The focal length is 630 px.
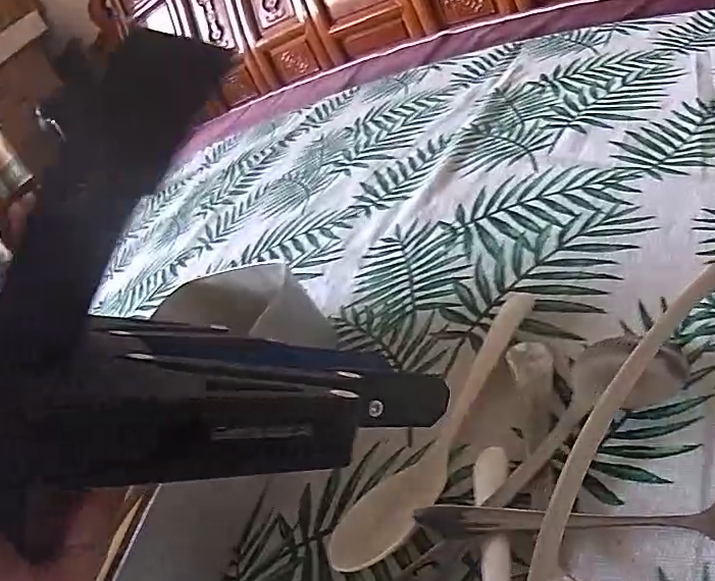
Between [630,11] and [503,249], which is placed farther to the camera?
[630,11]

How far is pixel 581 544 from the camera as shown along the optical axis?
0.189m

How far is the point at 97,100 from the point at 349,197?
377 millimetres

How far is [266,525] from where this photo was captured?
0.276 meters

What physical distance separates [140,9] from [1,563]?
1.974 meters

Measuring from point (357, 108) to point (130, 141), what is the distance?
58.7cm

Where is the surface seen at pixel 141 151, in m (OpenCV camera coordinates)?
(-0.049, -0.033, 0.134)

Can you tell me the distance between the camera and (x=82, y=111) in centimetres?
12.7

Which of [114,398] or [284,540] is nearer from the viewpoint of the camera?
[114,398]

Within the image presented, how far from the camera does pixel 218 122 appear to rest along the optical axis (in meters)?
1.678

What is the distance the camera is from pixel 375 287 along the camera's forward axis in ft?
1.234

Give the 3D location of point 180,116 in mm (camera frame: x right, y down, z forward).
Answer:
(-42, -41, 137)

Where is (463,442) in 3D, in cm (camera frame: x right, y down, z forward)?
(4.3, 6.3, 25.1)

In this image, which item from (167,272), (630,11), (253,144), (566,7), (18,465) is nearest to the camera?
(18,465)

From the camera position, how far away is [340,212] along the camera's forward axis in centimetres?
48.7

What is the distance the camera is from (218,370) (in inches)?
6.14

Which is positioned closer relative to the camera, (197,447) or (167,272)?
(197,447)

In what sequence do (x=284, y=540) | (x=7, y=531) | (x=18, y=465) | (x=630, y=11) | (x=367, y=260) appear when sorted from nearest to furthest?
(x=18, y=465), (x=7, y=531), (x=284, y=540), (x=367, y=260), (x=630, y=11)

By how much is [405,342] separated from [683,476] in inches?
6.43

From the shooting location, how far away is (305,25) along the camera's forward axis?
4.922 feet

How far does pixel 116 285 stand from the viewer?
2.242ft

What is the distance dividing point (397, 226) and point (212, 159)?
521 mm

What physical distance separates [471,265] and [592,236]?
6.8 cm
